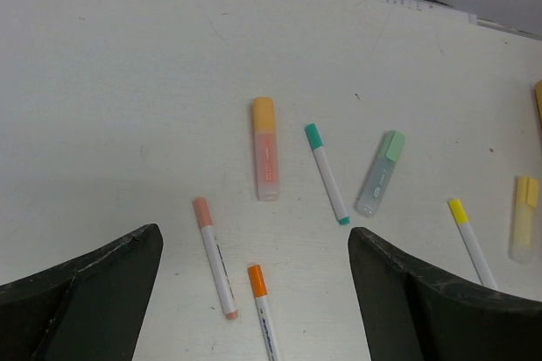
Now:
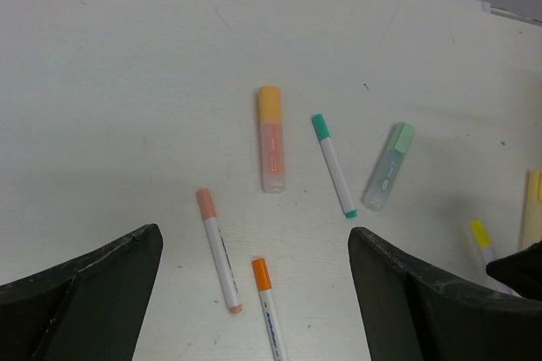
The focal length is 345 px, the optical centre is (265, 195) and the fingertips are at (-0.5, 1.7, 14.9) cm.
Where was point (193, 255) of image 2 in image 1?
[190, 263]
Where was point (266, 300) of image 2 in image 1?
[262, 307]
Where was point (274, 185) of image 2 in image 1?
[269, 193]
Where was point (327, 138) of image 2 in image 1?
[320, 146]
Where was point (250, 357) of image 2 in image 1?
out of view
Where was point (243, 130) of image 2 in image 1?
[238, 140]
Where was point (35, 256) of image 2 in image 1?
[34, 263]
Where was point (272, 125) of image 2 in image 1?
[267, 135]
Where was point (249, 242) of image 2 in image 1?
[244, 249]
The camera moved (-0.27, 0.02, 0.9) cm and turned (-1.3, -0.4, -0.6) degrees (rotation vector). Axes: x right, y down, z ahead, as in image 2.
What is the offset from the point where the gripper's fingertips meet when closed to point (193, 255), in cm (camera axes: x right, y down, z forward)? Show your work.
Same point in image 1: (190, 263)
Lens distortion: small
With the camera's turn undone = (190, 263) rotated by (1.3, 0.4, 0.6) degrees = (192, 254)
Disparity in x = 192 - 193 = -1 px, too small to triangulate
Depth by eye ≈ 32.9 cm
Right of the camera = (x - centre x) · depth / focal length = (193 - 265) · 32.9 / 345 = -6.9 cm
Down from the camera = (y - centre y) · depth / focal length = (255 - 195) · 32.9 / 345 = 5.7 cm
Offset = (right, down, depth) - fingertips = (-6.9, 5.7, 32.9) - (-0.5, 1.7, 14.9) = (-6.4, 4.0, 18.0) cm
Would closing now pinch that exact spot? no
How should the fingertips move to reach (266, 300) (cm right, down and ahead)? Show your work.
Same point in image 1: (262, 307)
Lens distortion: small
With the camera's turn undone = (262, 307) rotated by (1.3, 0.4, 0.6) degrees = (263, 298)
Disparity in x = 263 - 266 = -3 px, too small to triangulate
Depth by eye ≈ 32.6 cm
Right of the camera = (x - centre x) · depth / focal length = (266 - 265) · 32.6 / 345 = 0.1 cm
Down from the camera = (y - centre y) · depth / focal length = (300 - 195) · 32.6 / 345 = 9.9 cm
Offset = (right, down, depth) - fingertips = (0.1, 9.9, 32.6) - (-0.5, 1.7, 14.9) = (0.6, 8.2, 17.7) cm
Would closing now pinch that exact spot? no
